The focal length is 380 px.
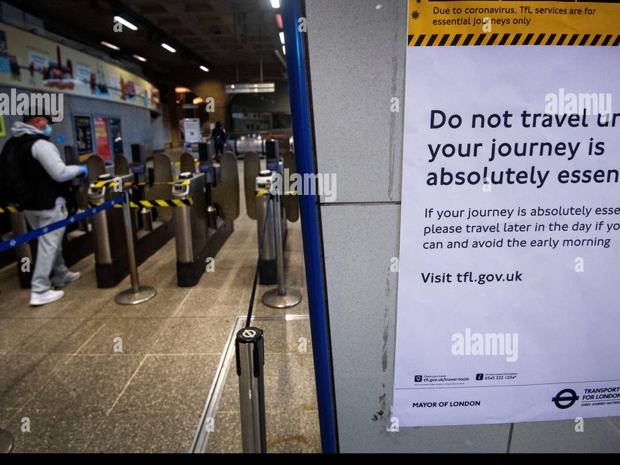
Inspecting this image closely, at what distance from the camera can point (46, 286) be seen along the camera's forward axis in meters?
3.62

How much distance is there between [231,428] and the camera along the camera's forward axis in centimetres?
210

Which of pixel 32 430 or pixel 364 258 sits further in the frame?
pixel 32 430

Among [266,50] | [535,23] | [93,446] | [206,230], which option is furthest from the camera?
[266,50]

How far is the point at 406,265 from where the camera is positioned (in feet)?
4.14

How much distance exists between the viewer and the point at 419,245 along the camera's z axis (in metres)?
1.25

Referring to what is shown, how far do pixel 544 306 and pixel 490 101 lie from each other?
27.7 inches

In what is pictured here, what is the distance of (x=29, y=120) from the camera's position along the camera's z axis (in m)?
3.35

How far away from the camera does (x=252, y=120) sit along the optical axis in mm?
17806

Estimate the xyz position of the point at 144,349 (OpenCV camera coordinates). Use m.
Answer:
(-1.23, 0.86, 2.87)

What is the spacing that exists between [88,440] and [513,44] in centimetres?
257

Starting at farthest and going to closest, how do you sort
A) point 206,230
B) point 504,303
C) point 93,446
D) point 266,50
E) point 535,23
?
point 266,50 > point 206,230 > point 93,446 > point 504,303 > point 535,23

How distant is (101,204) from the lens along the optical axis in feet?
11.9

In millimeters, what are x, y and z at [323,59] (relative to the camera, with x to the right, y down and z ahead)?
(38, -508, 1104)

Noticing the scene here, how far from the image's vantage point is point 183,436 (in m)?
2.06

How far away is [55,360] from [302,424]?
6.11ft

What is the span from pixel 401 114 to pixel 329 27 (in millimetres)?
329

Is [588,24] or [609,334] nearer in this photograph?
[588,24]

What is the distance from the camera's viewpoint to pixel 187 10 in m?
10.6

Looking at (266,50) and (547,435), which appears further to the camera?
(266,50)

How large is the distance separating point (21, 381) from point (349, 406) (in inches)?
92.4

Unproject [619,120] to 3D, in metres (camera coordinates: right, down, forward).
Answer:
(0.94, -0.34, 1.17)

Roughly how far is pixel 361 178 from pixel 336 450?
0.99 metres
